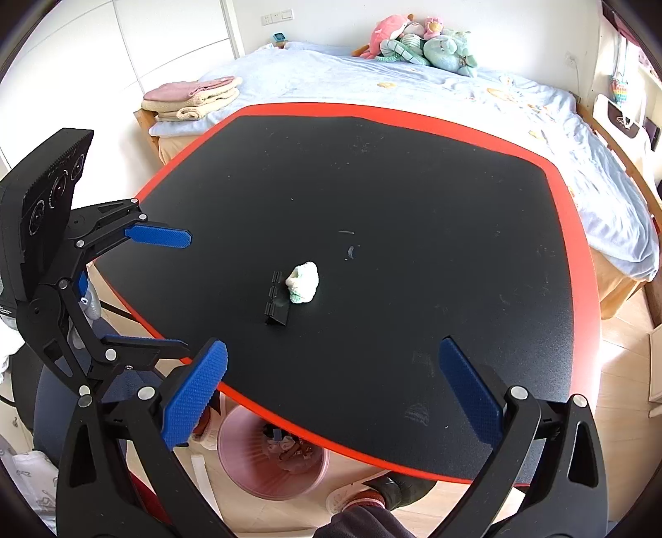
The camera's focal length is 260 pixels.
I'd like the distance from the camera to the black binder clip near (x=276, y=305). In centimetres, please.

20.3 centimetres

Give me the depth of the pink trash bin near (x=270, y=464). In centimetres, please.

45.4 centimetres

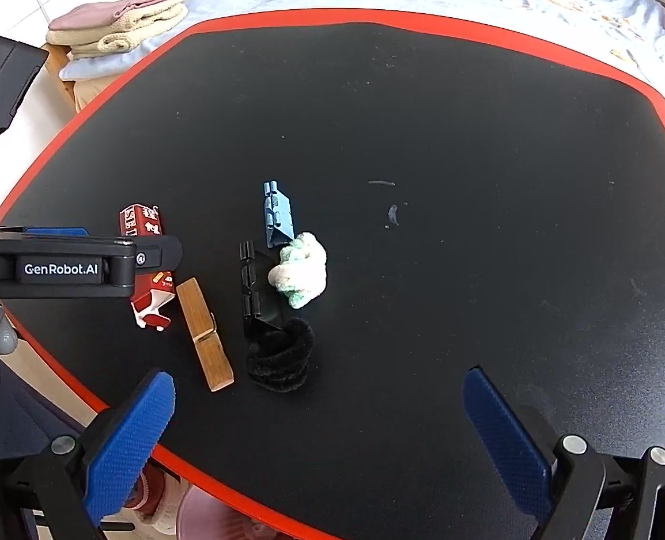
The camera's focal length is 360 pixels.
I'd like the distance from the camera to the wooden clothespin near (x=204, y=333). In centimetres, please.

15.8 centimetres

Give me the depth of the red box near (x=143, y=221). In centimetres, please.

19.6 centimetres

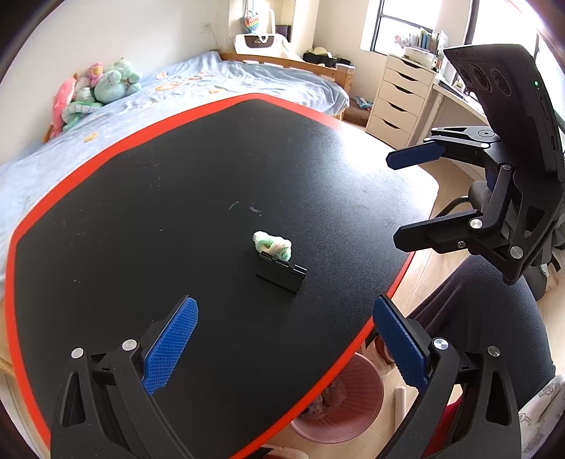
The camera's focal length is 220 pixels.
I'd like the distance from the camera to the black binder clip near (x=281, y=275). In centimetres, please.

17.6 centimetres

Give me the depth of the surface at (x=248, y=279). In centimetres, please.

18.7 centimetres

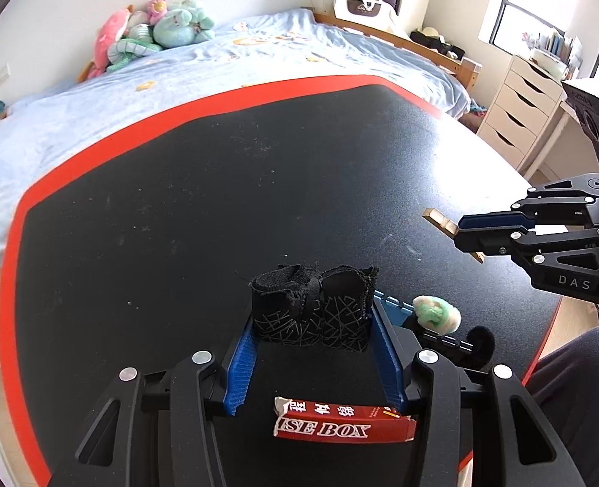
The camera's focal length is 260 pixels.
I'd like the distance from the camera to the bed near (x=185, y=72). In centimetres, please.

58.6 centimetres

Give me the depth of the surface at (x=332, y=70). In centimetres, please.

61.3 centimetres

